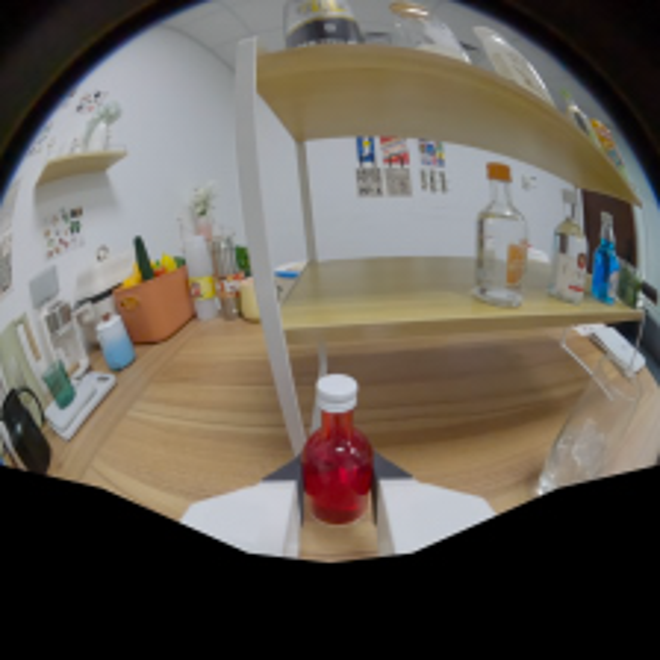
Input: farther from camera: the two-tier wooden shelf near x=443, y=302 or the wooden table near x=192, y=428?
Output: The wooden table.
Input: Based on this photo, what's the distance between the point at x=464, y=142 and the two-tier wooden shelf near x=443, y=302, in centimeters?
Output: 24.6 centimeters.
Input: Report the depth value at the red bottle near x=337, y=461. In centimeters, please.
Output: 9.9 centimeters.
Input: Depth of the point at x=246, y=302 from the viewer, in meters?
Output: 0.549 meters.
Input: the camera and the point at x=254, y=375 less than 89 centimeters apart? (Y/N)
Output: Y.
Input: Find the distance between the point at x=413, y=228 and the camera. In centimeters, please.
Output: 177.0 centimeters.
